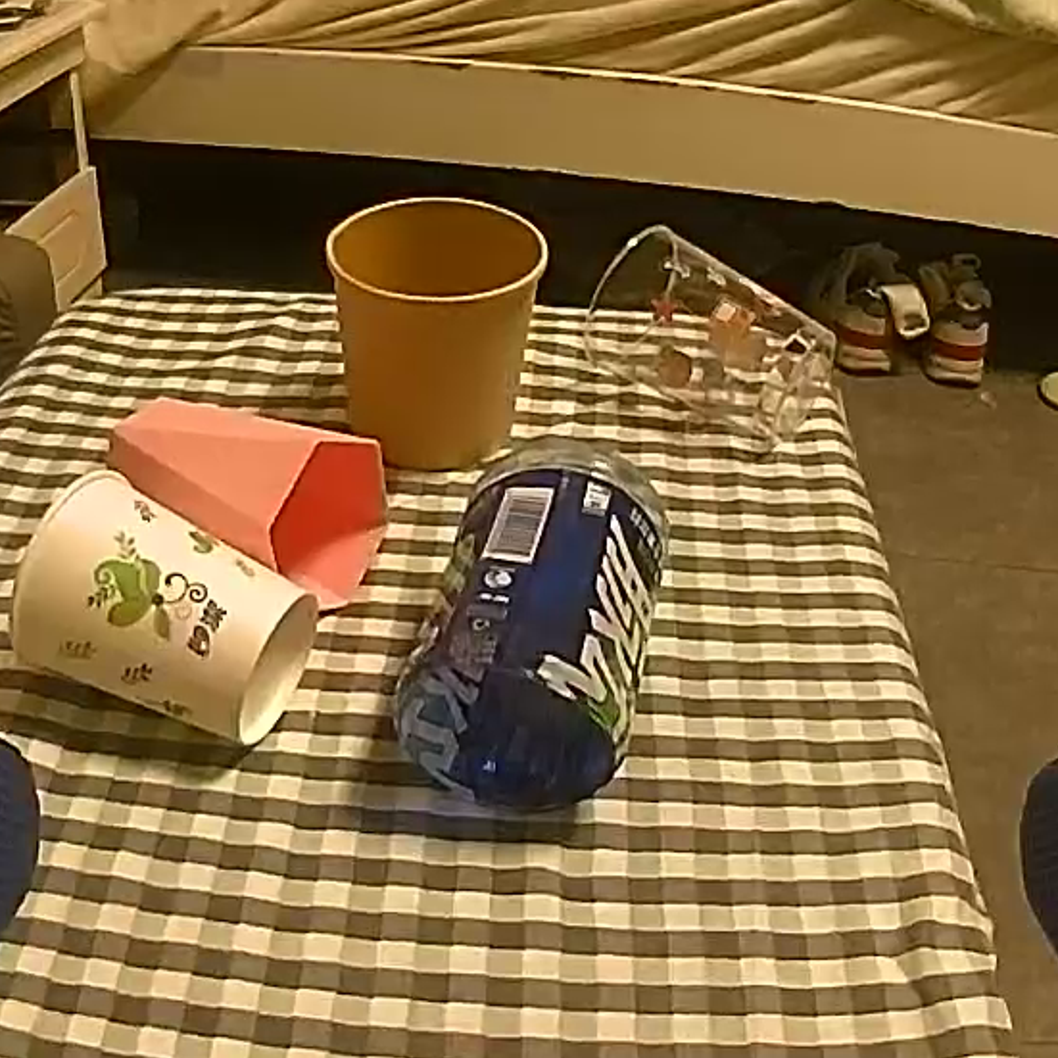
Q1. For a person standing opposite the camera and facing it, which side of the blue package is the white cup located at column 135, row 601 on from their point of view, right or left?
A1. right

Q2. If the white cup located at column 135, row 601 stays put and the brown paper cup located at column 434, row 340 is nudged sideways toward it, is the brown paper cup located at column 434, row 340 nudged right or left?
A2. left

